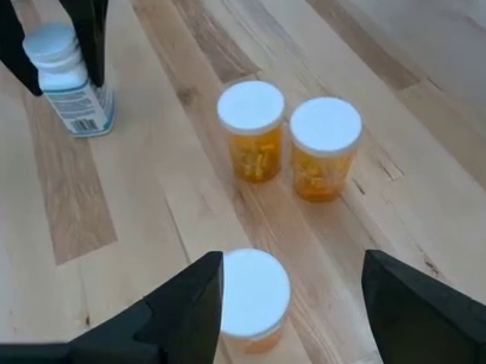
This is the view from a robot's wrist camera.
If you subtract the horizontal image position of the white cap near (257, 282) from that of the white bottle near (82, 102), measured from the left edge, is the result positive?
no
To stretch a string straight from the camera to one object, which needs the shorter string, the white bottle near (82, 102) or the white cap near (257, 282)?
the white cap
If y increases upward from the bottom of the image, is the y of the white cap near (257, 282) minus the y of the white bottle near (82, 102) negative or positive?
negative
If the lens is focused on the white bottle near (82, 102), should I tell the photographer to turn the focus nearer or farther to sharpen the white cap near (257, 282)?
nearer
Which half of the photo, right or left, would you crop off to get rid of the white bottle near (82, 102)?
left
